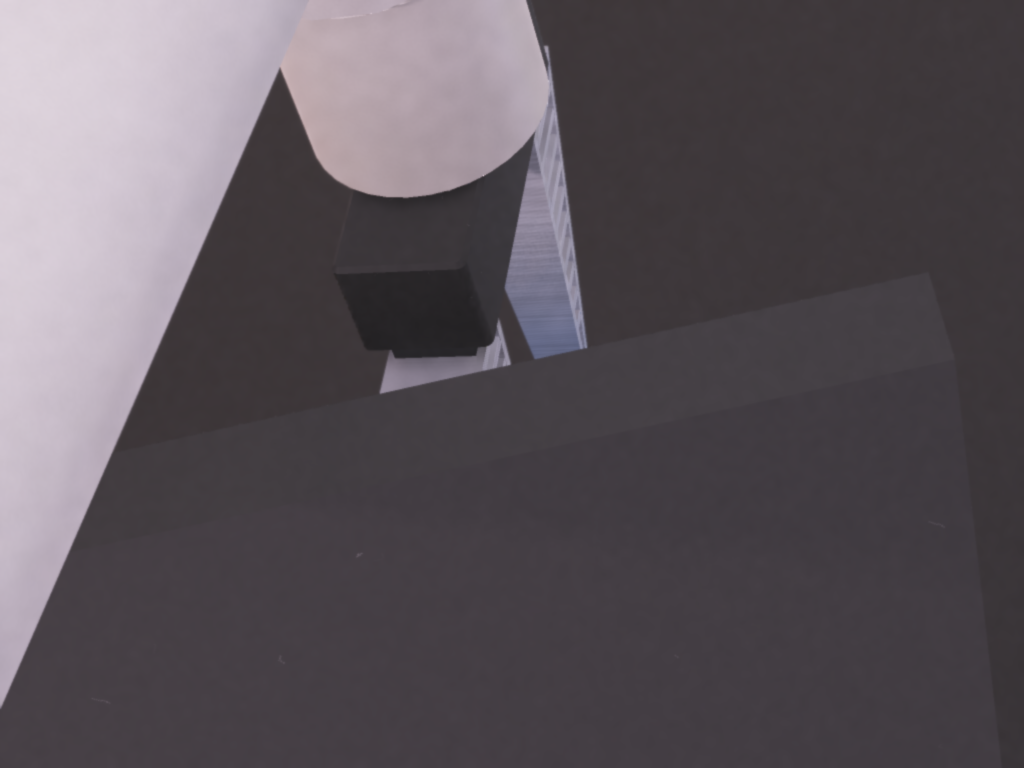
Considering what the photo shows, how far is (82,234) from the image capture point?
13.21 inches

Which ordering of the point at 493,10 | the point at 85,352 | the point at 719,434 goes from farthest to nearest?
1. the point at 493,10
2. the point at 719,434
3. the point at 85,352

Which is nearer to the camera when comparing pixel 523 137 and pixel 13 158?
pixel 13 158

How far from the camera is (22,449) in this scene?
313mm

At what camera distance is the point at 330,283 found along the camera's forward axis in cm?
242.7

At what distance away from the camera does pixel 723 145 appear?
243.2 cm

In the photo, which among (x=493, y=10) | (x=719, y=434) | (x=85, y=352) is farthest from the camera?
(x=493, y=10)

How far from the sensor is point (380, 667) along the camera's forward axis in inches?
17.03

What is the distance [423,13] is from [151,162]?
7.69 inches

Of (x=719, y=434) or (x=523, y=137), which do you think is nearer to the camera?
(x=719, y=434)

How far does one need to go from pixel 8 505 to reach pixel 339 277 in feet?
0.900

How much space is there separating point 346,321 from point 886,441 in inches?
78.90

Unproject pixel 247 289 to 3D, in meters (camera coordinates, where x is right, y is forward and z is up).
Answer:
(-0.275, 2.448, 0.098)

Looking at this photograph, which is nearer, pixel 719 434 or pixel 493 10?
pixel 719 434

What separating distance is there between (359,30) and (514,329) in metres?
1.790

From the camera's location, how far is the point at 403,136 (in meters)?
0.567

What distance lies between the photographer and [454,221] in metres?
0.578

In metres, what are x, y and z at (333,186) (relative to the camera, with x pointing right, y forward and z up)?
(-0.191, 2.520, 0.211)

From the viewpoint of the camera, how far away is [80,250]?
33.4cm

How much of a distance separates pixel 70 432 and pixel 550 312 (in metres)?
0.393

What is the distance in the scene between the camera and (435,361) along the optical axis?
60.1cm

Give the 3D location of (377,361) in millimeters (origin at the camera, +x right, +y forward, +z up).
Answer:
(-134, 2343, 22)

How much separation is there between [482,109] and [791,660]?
0.596 feet
